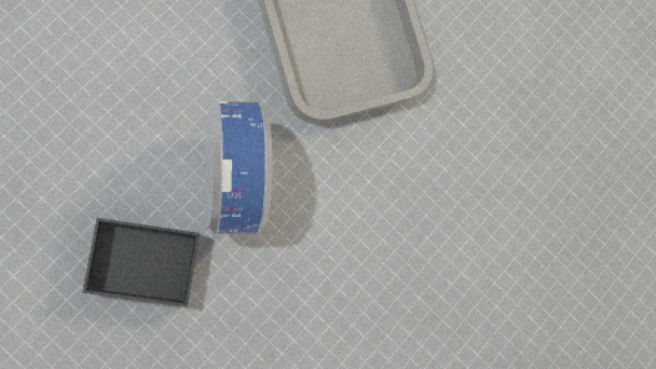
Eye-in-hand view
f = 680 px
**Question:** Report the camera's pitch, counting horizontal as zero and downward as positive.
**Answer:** 76 degrees.

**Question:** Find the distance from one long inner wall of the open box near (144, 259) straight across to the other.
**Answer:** 4.5 centimeters.

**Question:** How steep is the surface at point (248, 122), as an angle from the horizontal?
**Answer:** 34 degrees.

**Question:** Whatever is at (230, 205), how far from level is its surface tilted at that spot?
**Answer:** 38 degrees.

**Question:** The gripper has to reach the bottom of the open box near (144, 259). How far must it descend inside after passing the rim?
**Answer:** 2.0 centimeters.

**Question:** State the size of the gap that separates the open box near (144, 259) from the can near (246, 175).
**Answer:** 0.9 centimeters.

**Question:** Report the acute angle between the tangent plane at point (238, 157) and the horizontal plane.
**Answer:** 2 degrees.

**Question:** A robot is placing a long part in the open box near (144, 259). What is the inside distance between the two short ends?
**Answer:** 6.4 centimeters.

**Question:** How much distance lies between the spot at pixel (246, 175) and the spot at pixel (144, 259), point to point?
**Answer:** 11.4 centimeters.

